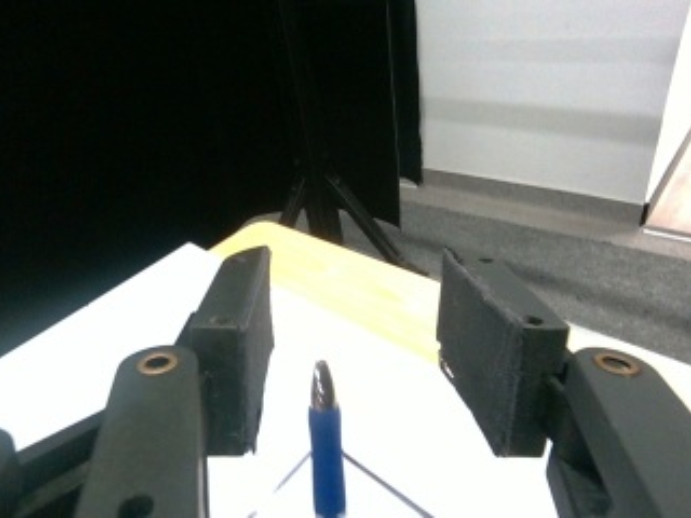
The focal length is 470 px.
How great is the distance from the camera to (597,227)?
148.3 cm

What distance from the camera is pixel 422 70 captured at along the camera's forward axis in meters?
1.617

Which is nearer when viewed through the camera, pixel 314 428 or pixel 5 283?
pixel 314 428

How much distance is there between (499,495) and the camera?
0.248 m

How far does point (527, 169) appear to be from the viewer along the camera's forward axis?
5.150 ft

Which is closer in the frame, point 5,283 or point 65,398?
point 65,398

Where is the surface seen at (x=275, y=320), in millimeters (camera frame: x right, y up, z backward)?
(-58, -51, -384)

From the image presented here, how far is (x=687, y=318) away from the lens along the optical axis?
114.8 cm

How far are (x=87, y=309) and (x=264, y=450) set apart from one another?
252 millimetres

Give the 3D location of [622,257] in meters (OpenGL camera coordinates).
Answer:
(0.770, 0.003, -1.356)

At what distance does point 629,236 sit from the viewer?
4.683ft

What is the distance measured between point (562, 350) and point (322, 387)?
0.323 ft

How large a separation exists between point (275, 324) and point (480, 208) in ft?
4.633

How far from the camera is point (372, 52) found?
1105mm

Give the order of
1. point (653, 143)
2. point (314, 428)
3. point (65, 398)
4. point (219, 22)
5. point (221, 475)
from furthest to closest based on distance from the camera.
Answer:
point (653, 143)
point (219, 22)
point (65, 398)
point (221, 475)
point (314, 428)

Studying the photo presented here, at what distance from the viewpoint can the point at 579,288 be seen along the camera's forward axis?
4.202 feet

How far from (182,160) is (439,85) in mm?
950
